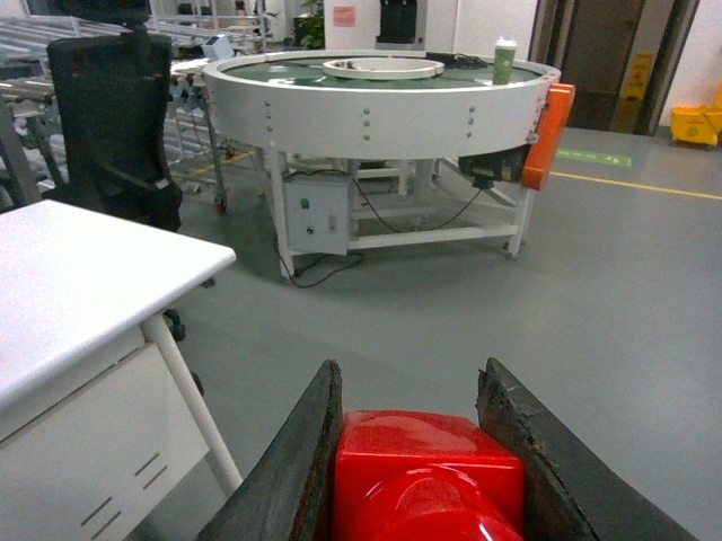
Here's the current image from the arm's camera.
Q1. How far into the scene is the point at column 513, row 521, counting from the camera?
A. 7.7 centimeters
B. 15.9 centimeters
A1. A.

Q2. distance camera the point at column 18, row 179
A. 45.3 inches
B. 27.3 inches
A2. A.

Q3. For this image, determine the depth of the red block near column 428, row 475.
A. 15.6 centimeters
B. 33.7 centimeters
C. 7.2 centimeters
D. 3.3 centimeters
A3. C.

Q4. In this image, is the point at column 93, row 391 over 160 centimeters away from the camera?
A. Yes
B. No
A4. B.

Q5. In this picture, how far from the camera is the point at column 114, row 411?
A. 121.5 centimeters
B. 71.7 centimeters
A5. B.

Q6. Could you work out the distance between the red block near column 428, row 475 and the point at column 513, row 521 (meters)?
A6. 0.019 meters

